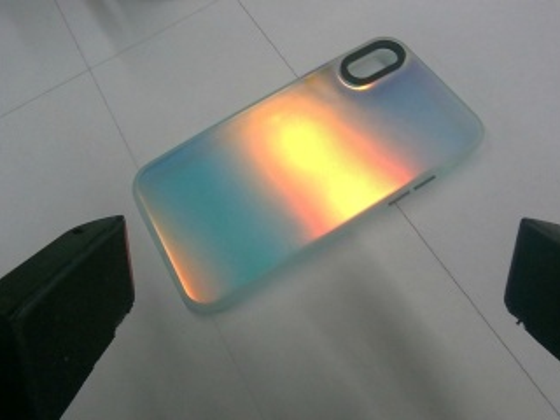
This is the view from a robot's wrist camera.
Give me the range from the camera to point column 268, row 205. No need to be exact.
17 cm
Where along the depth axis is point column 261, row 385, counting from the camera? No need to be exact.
15 cm
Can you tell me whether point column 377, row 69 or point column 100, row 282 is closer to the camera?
Point column 100, row 282
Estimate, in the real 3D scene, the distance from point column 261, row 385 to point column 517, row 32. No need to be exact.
21 cm
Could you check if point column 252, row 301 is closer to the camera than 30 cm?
Yes
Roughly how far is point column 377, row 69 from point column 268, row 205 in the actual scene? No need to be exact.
9 cm
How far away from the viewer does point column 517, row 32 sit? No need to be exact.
19 cm
